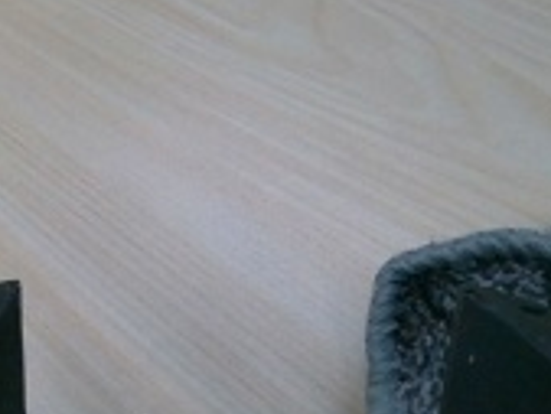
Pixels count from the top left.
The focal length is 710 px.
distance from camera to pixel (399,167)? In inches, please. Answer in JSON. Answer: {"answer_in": 6.8}
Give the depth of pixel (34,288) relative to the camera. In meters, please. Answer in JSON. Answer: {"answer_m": 0.148}
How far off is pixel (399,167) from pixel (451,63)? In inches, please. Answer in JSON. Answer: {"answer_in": 1.6}
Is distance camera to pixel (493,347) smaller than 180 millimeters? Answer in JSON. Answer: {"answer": true}
